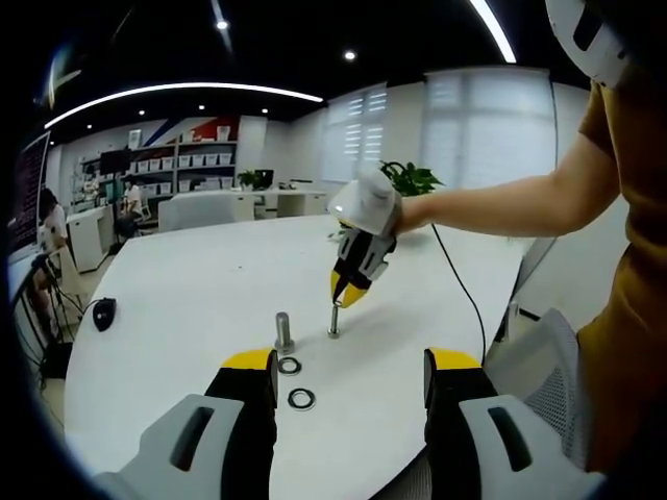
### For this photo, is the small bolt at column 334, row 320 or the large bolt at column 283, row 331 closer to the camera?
The large bolt

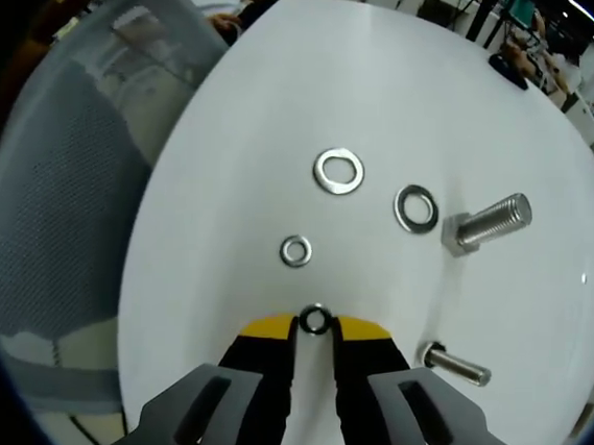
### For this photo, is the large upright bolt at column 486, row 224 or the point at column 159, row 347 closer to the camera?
The large upright bolt at column 486, row 224

